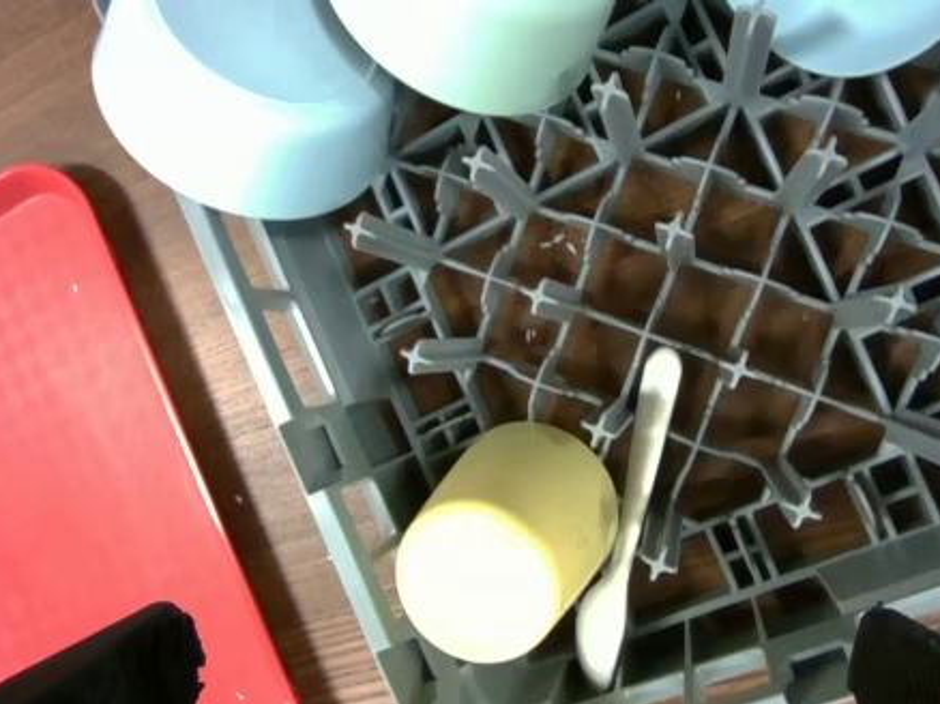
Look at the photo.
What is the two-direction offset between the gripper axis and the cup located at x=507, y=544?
left 0.5 cm, then down 6.7 cm
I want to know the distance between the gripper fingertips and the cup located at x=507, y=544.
12.8 cm
